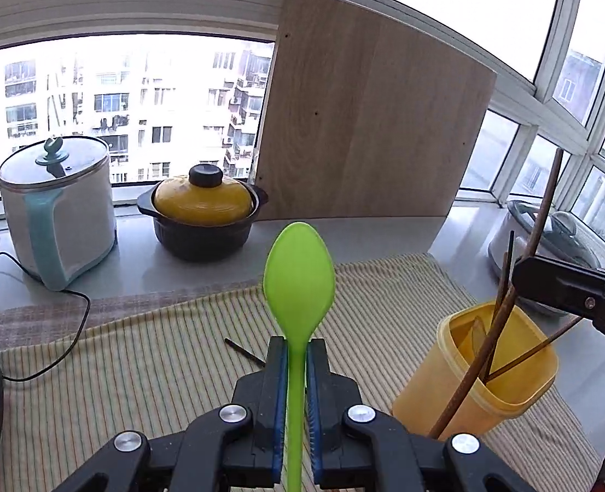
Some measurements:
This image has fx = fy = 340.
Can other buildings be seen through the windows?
Yes, buildings are visible outside through the windows.
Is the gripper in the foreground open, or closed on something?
Closed on something
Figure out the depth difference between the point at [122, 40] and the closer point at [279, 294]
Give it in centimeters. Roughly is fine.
approx. 28 cm
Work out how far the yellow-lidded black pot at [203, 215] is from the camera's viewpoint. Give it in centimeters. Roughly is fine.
approx. 44 cm
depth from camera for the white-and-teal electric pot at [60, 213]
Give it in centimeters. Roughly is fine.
approx. 31 cm
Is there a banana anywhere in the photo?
No
